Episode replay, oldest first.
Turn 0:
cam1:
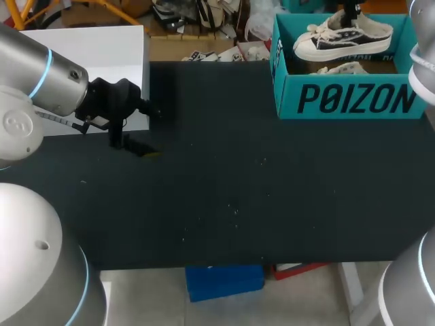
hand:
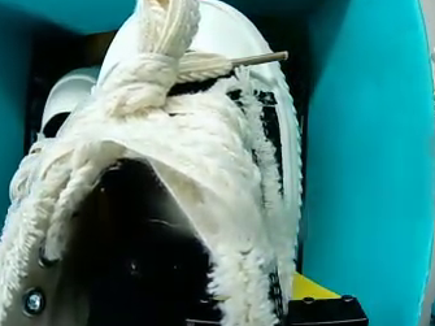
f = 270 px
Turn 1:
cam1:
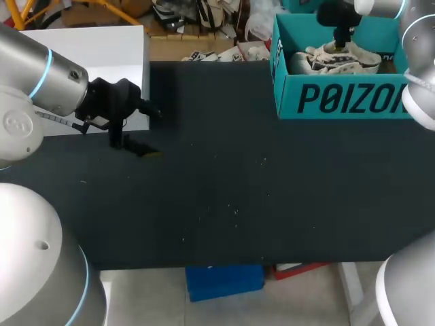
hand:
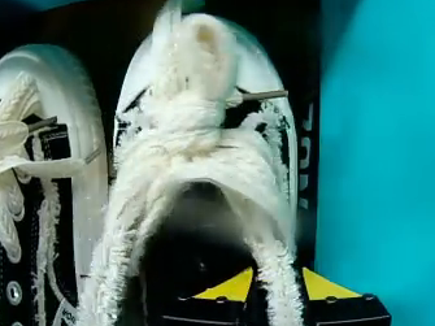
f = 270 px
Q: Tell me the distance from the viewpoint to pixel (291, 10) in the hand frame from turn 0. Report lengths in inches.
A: 8.0 inches.
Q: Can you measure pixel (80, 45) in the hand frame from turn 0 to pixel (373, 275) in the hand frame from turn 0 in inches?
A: 12.2 inches or so.
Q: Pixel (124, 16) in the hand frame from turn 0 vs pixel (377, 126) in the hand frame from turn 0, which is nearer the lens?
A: Pixel (377, 126) in the hand frame from turn 0 is nearer.
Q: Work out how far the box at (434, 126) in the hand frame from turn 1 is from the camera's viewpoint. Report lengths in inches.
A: Around 2.5 inches.
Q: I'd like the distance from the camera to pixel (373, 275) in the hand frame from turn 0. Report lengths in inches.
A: I'd estimate 4.2 inches.
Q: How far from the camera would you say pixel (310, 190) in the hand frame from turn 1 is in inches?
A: 5.8 inches.
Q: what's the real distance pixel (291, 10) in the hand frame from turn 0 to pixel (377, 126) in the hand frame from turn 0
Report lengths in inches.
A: 5.8 inches or so.
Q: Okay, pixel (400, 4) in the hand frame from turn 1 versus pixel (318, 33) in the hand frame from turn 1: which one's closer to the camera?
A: Pixel (400, 4) in the hand frame from turn 1 is closer to the camera.
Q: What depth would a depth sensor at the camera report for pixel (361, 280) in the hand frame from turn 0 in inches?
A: About 4.6 inches.
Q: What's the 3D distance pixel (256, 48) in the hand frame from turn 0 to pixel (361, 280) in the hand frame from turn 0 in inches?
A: approx 4.9 inches
